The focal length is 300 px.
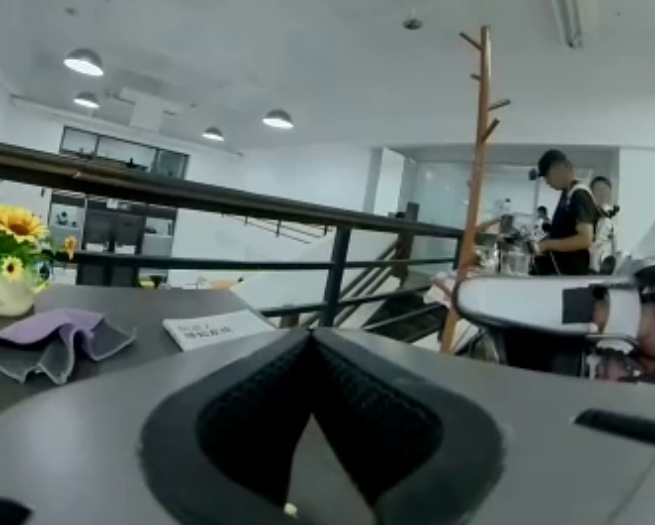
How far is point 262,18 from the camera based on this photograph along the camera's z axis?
294.3 cm

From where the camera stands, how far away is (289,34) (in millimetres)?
3275

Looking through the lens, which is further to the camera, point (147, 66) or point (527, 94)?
point (147, 66)

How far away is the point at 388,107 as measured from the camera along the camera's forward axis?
154.32 inches

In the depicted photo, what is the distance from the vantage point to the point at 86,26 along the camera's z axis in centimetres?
257.3

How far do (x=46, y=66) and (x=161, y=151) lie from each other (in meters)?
2.85

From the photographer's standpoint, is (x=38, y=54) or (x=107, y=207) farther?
(x=107, y=207)

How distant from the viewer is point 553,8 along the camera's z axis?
195.4 centimetres

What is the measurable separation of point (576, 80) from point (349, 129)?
3.19 m

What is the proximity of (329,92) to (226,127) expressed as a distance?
2413 mm

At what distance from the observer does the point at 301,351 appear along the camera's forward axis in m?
0.11

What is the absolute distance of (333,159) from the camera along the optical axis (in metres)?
4.99

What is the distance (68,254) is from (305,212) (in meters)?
0.75

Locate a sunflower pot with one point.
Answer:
(0, 264)

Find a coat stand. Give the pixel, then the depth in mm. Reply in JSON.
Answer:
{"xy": [481, 175], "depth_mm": 831}

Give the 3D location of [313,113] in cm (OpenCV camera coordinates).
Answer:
(-21.7, -249.7, 463.4)

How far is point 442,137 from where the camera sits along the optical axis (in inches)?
141.93

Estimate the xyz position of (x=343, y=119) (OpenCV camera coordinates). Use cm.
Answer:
(27.6, -223.5, 436.7)

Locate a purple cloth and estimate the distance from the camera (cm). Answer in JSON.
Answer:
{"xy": [56, 345], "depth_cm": 30.2}

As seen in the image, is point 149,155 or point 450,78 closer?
point 450,78
